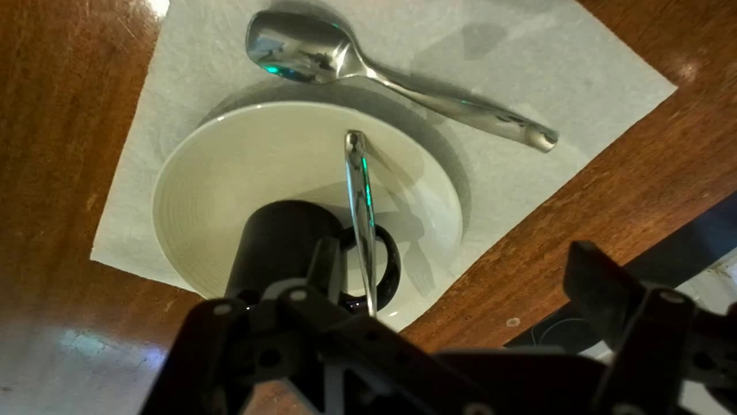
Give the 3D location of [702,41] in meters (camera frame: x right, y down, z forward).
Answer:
(0.197, -0.100, 0.252)

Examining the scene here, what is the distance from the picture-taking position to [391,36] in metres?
0.242

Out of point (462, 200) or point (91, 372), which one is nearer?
point (462, 200)

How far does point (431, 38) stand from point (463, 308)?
26.1cm

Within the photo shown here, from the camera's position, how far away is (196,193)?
292 mm

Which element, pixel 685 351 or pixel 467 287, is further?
pixel 467 287

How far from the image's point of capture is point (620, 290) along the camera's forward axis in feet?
0.412

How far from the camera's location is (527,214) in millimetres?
331

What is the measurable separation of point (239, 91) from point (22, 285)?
0.289 metres

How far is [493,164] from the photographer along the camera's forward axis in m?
0.300

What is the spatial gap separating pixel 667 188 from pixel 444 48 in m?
0.212

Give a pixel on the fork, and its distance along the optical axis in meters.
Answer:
(361, 208), 0.258 meters

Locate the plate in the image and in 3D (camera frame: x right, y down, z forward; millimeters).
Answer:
[242,167], at (-87, -28, 285)

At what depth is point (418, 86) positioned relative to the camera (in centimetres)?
26.2

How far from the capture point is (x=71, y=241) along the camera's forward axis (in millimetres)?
339

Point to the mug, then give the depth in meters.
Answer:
(282, 242), 0.278 meters

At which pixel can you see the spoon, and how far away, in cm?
(397, 86), 25.3 cm

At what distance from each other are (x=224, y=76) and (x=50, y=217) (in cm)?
19.2

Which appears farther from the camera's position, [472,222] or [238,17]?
[472,222]

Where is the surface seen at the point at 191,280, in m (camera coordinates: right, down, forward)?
(-0.140, 0.056, 0.330)

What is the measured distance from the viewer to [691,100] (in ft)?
0.905
